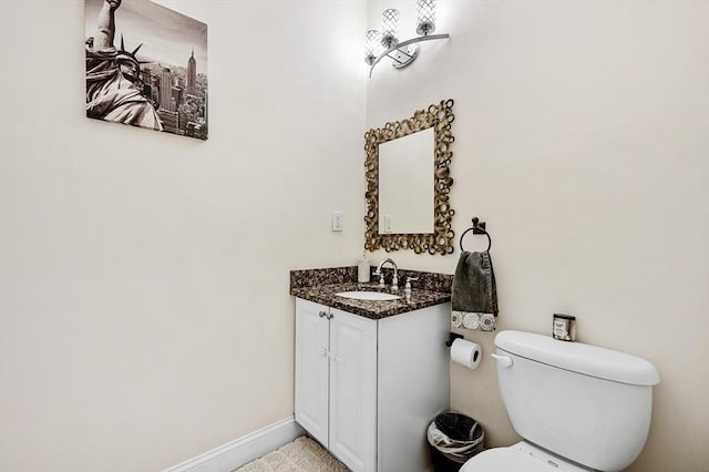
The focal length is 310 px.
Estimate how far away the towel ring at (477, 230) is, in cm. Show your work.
Edge pixels: (485, 222), (461, 251)
Physical span ≈ 17.9 cm
Span in the image = √((485 − 461)² + (251 − 222)²) = 38 px
Depth = focal length × physical span ÷ span in the image = 310 × 17.9 ÷ 38 = 146.0 cm
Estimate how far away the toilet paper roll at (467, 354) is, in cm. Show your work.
Edge pixels: (449, 348), (481, 358)
Physical span ≈ 14.8 cm
Span in the image = √((481 − 449)² + (358 − 348)²) = 34 px
Depth = focal length × physical span ÷ span in the image = 310 × 14.8 ÷ 34 = 134.9 cm
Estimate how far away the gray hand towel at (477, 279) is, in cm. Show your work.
Edge pixels: (474, 251), (474, 313)
Physical span ≈ 27.3 cm
Span in the image = 313 − 251 = 62 px
Depth = focal length × physical span ÷ span in the image = 310 × 27.3 ÷ 62 = 136.5 cm
